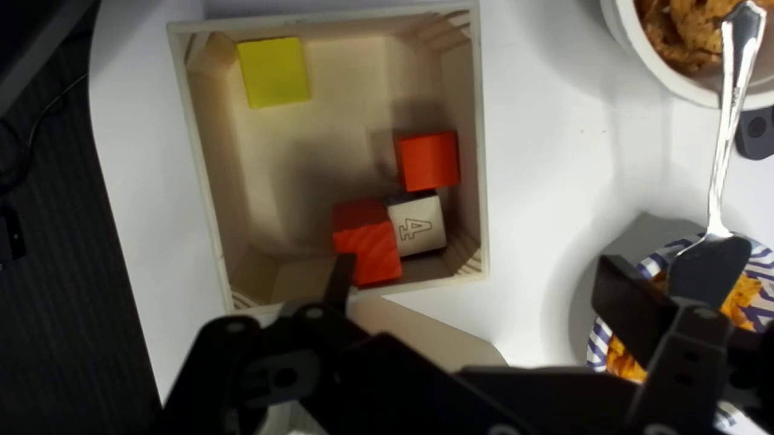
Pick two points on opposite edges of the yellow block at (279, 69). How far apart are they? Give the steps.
Physical size ≈ 3.1 cm
Edge pixels: (242, 76), (306, 65)
Size in pixels = √((306 - 242)² + (76 - 65)²) = 65 px
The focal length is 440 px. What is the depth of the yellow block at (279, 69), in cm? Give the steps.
Depth = focal length · physical size / size in pixels = 440 · 3.1 / 65 = 21.0 cm
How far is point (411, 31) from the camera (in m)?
0.238
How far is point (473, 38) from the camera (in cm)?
19.7
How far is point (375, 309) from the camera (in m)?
0.272
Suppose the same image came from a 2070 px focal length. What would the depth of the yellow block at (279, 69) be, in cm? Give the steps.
Depth = focal length · physical size / size in pixels = 2070 · 3.1 / 65 = 98.7 cm
